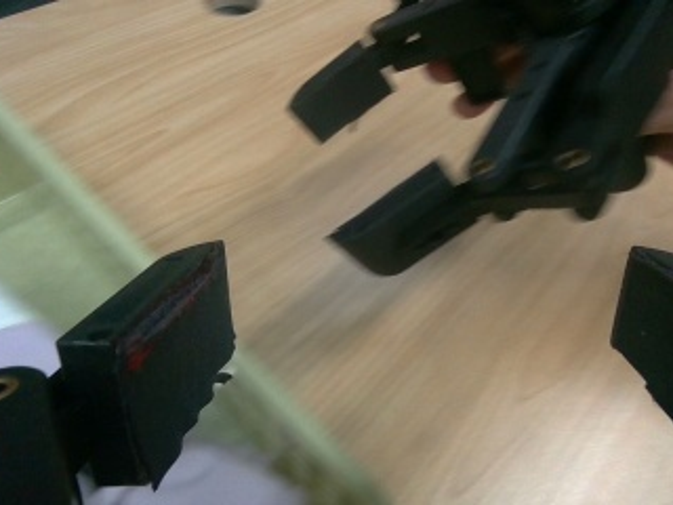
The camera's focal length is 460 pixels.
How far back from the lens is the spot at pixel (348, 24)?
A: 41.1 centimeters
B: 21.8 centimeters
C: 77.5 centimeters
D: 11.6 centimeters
A
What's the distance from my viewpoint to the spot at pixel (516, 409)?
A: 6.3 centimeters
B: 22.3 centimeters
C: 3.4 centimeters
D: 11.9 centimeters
B
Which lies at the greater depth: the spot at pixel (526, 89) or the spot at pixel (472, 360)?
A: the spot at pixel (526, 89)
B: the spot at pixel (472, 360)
B
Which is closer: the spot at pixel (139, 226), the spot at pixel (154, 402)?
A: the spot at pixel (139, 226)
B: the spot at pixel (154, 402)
B
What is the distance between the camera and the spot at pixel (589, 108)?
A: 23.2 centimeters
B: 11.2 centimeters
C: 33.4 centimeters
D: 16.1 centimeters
B
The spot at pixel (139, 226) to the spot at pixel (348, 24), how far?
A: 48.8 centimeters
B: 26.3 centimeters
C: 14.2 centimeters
B
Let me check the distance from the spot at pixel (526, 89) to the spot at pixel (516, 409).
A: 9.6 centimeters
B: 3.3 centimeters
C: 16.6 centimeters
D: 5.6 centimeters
C
